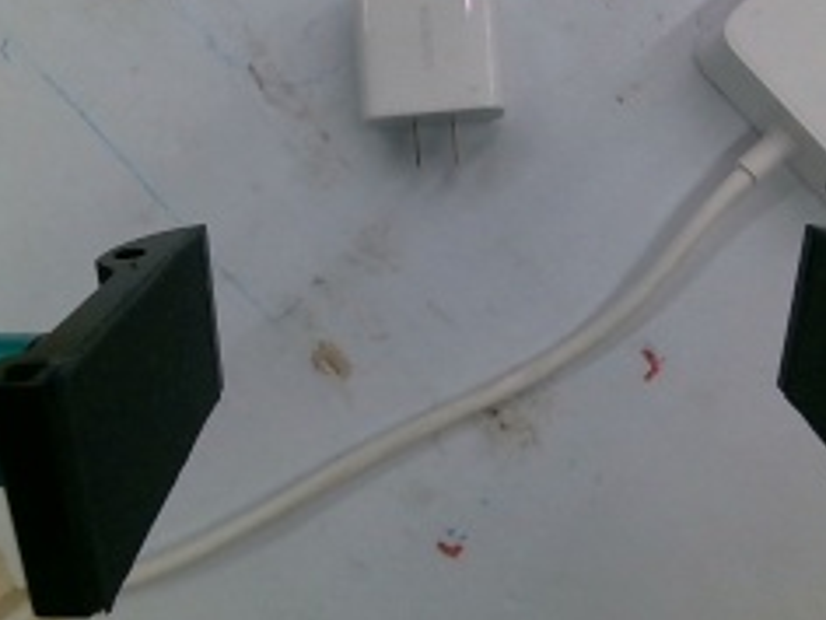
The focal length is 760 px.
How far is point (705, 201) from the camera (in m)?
0.27
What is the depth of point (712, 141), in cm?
26.5
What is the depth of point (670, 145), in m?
0.27
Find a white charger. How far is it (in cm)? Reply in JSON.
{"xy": [425, 15], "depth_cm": 24.3}
